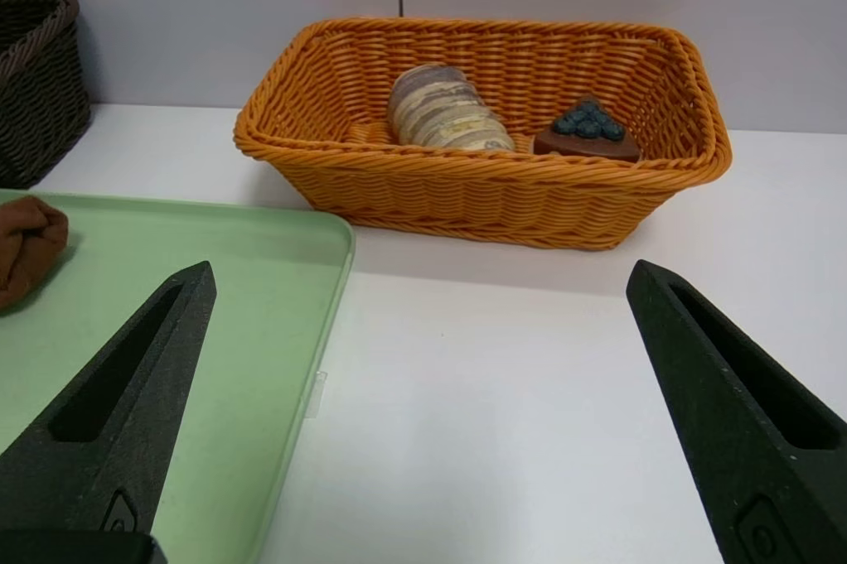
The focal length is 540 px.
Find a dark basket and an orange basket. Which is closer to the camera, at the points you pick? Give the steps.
Dark basket: pixel (28, 125), depth ≈ 45.6 cm
Orange basket: pixel (485, 191), depth ≈ 33.0 cm
Compare the depths: 33.0 < 45.6
Answer: orange basket
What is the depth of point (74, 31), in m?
0.487
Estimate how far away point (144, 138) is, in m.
0.525
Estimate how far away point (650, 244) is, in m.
0.375
